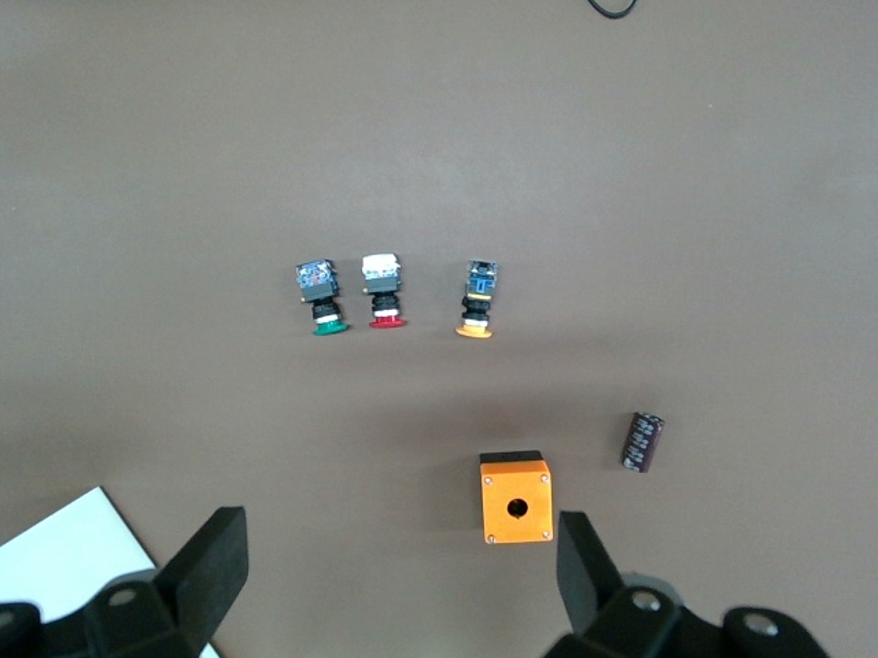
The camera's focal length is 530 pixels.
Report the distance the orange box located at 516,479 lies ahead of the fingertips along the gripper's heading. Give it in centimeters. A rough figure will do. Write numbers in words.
Thirty-eight centimetres
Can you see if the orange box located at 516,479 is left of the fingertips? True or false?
False
